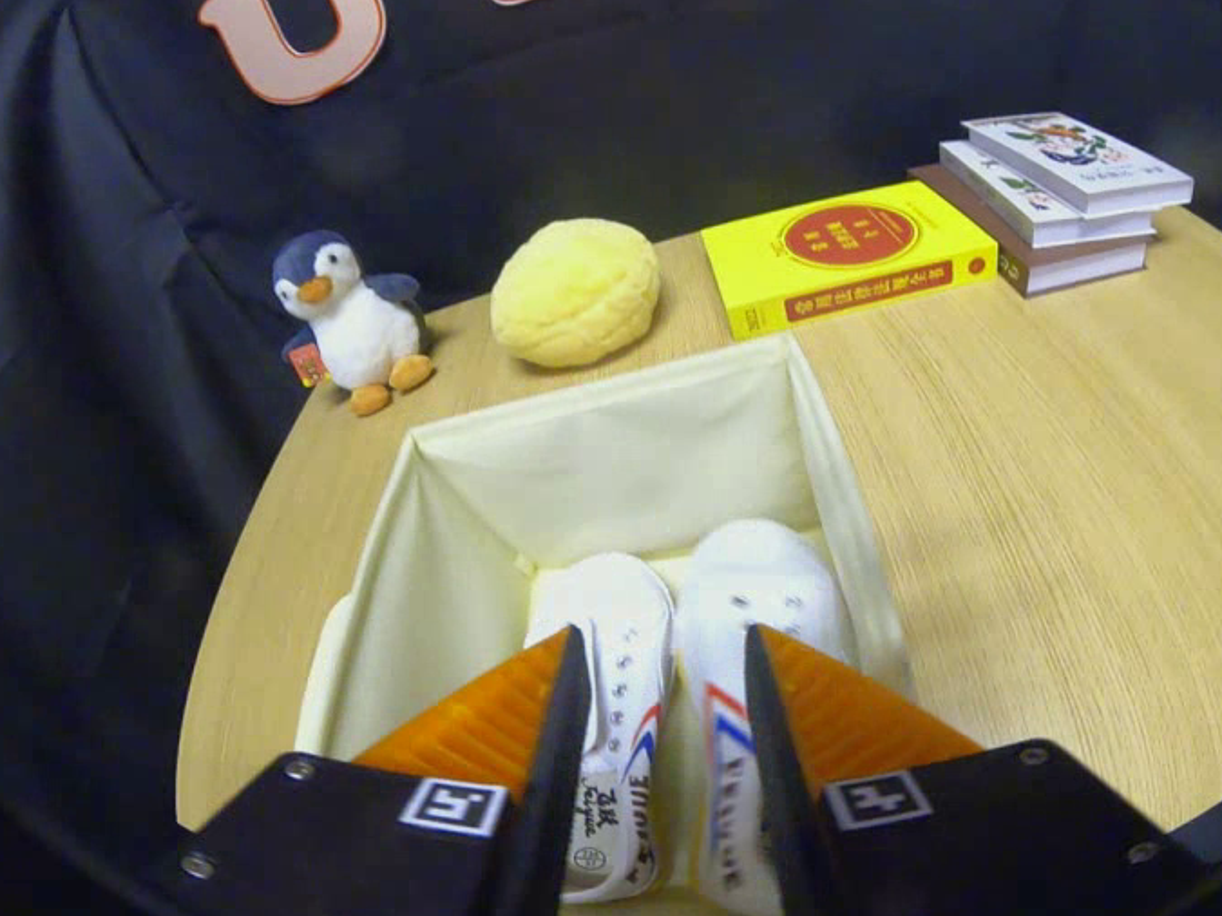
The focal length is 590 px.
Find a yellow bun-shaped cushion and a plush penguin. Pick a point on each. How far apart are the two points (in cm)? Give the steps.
Yellow bun-shaped cushion: at (572, 306), depth ≈ 51.0 cm
Plush penguin: at (362, 315), depth ≈ 58.3 cm
Difference in the image plane ≈ 24.7 cm
Depth difference = 58.3 - 51.0 = 7.3 cm
Straight-line distance = √(difference in the image plane² + depth difference²) = √(24.7² + 7.3²) = 25.8 cm
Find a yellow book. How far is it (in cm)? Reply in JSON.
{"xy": [862, 248], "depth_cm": 53.0}
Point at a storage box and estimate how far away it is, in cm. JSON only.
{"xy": [677, 448], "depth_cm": 28.3}
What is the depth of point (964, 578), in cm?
29.5
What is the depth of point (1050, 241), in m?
0.447
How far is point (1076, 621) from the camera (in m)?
0.247
